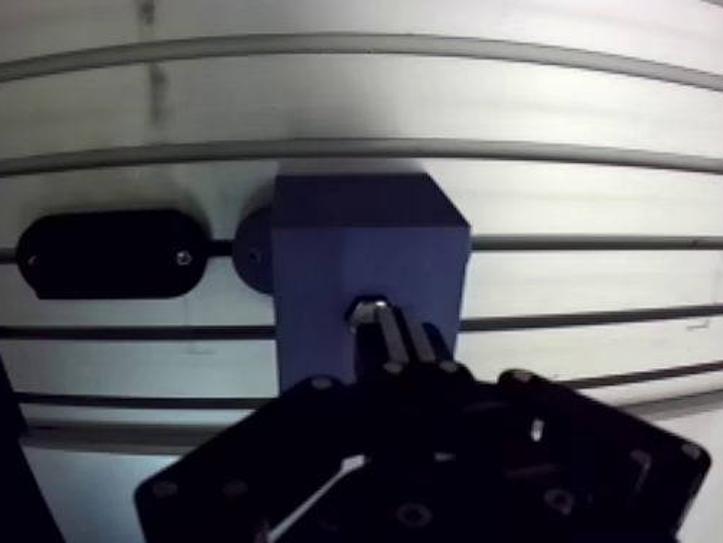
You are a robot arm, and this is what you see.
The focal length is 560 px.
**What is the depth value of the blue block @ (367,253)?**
8 in.

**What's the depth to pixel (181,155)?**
10 in.

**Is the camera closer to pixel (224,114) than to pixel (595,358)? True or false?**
True.

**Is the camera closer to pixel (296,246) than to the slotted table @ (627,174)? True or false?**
True.

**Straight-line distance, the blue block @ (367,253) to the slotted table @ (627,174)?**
7 in.

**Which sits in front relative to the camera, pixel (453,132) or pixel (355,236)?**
Pixel (355,236).

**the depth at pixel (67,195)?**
10 in.

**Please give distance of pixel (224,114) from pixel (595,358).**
10 in.

